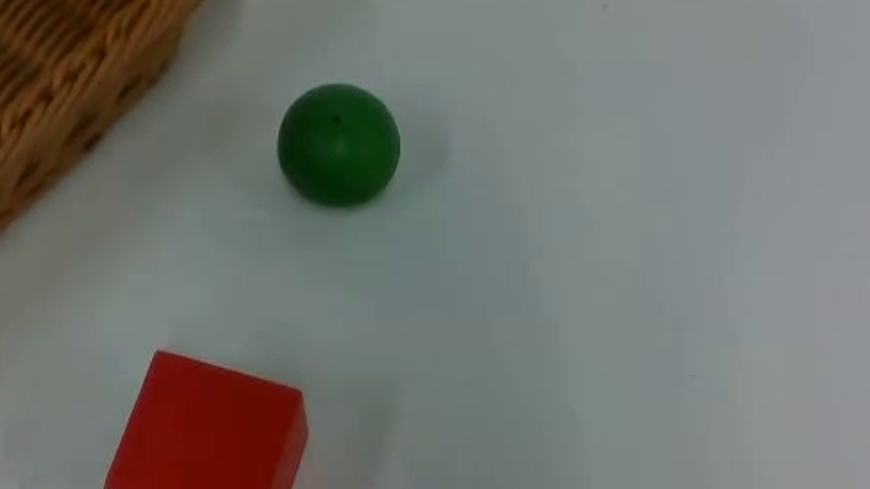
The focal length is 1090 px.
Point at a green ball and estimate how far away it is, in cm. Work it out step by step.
Position in the image: (338, 141)
Edge pixels: (277, 145), (399, 145)
Apparent span = 399 − 277 = 122 px
True span ≈ 4.4 cm
Distance = focal length × true span / apparent span = 1090 × 4.4 / 122 = 39.3 cm
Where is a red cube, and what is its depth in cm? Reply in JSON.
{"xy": [208, 459], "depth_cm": 33.5}
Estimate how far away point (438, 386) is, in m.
0.393
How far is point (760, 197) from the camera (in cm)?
41.6
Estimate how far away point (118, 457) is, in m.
0.337
